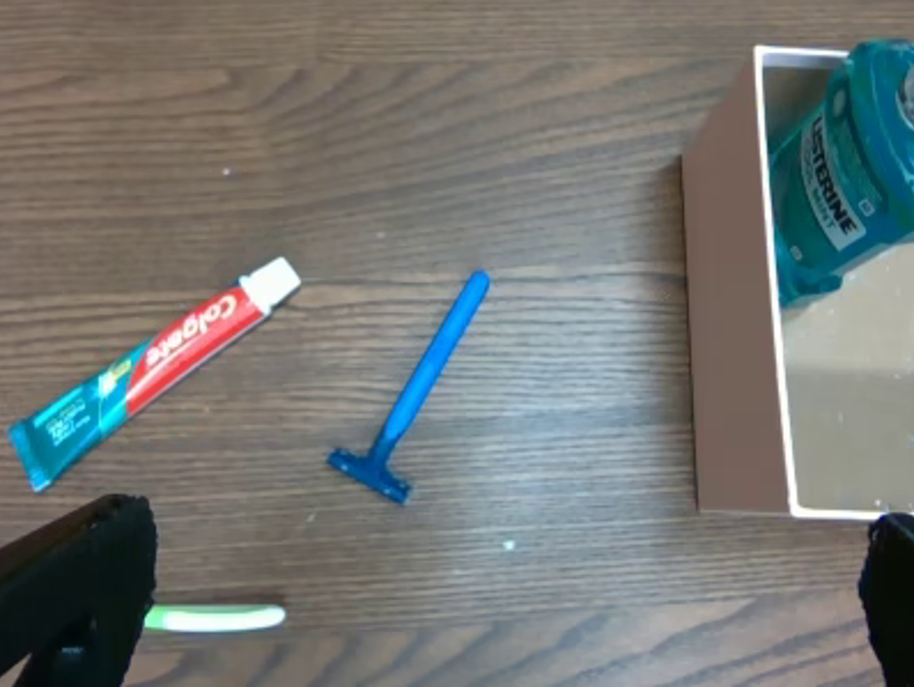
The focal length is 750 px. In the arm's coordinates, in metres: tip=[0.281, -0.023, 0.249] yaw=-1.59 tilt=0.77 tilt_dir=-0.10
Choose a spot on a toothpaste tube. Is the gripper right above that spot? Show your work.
Toothpaste tube: at (67, 430)
Where the gripper would land: (455, 520)
Gap right in the image ≈ -0.177 m
Gap up in the image ≈ 0.036 m
Image right, in the arm's axes = (cos(yaw), sin(yaw)) = (cos(-1.59), sin(-1.59)) = (-0.019, -1.000)
Image up, in the arm's axes = (-sin(yaw), cos(yaw)) = (1.000, -0.019)
Move = gap right * image right + gap up * image up = -0.177 * (-0.019, -1.000) + 0.036 * (1.000, -0.019) = (0.039, 0.176) m
Target = tip + move = (0.281, -0.023) + (0.039, 0.176) = (0.320, 0.153) m
Distance to move = sqrt(0.039^2 + 0.176^2) = 0.180 m
Lined up (within 0.02 m)? 0.180 >= 0.02, so no
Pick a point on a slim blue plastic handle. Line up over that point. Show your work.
Slim blue plastic handle: at (469, 299)
Where the gripper would land: (455, 520)
Gap right in the image ≈ 0.003 m
Gap up in the image ≈ 0.102 m
Image right, in the arm's axes = (cos(yaw), sin(yaw)) = (cos(-1.59), sin(-1.59)) = (-0.019, -1.000)
Image up, in the arm's axes = (-sin(yaw), cos(yaw)) = (1.000, -0.019)
Move = gap right * image right + gap up * image up = 0.003 * (-0.019, -1.000) + 0.102 * (1.000, -0.019) = (0.102, -0.005) m
Target = tip + move = (0.281, -0.023) + (0.102, -0.005) = (0.383, -0.028) m
Distance to move = sqrt(0.102^2 + (-0.005)^2) = 0.102 m
Lined up to begin with (within 0.02 m)? 0.102 >= 0.02, so no
